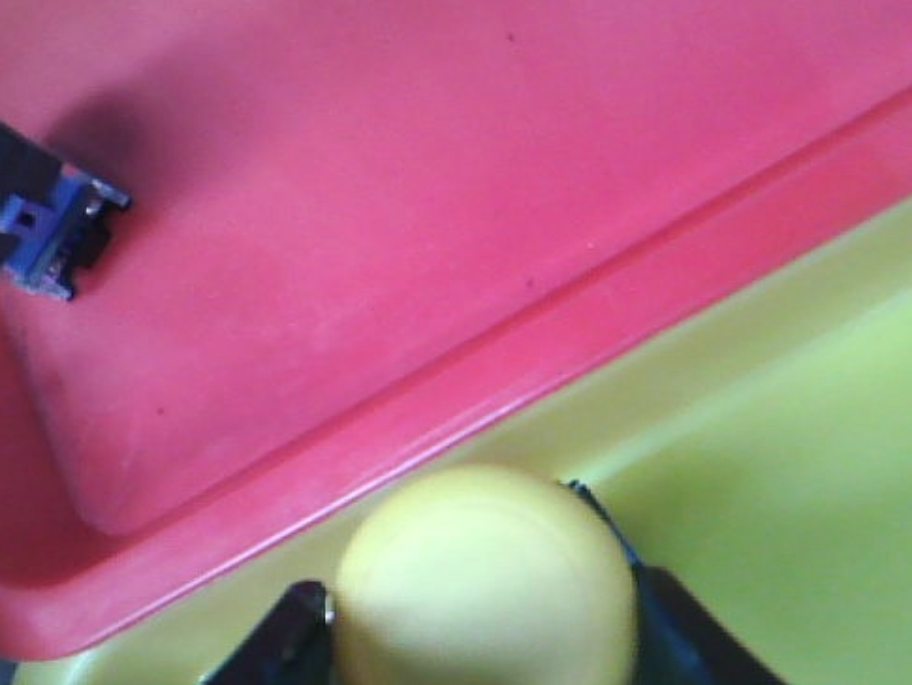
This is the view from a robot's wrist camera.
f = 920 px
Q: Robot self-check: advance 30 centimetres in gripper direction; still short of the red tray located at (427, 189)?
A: No.
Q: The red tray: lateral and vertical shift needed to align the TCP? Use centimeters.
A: 1.4 left, 4.1 up
